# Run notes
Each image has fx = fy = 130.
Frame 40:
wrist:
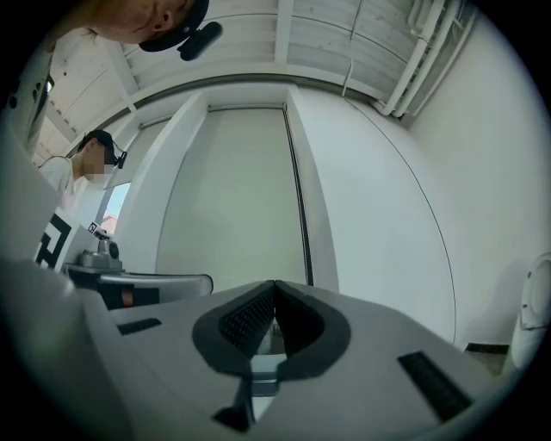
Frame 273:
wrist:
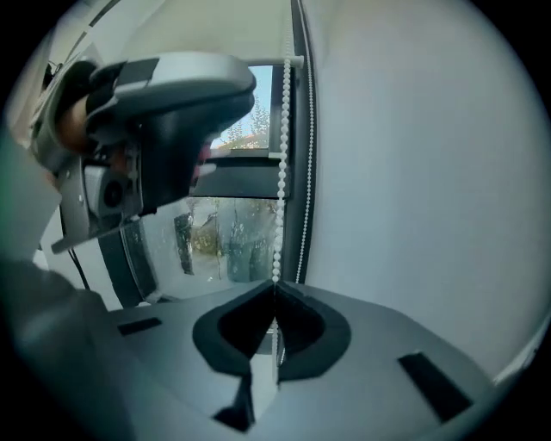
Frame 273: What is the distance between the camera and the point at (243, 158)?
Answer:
234 mm
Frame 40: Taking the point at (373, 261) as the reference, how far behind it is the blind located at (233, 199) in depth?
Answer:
278 mm
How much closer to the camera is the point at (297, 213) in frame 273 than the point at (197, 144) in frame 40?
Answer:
572 mm
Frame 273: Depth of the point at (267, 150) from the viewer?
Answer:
227 mm
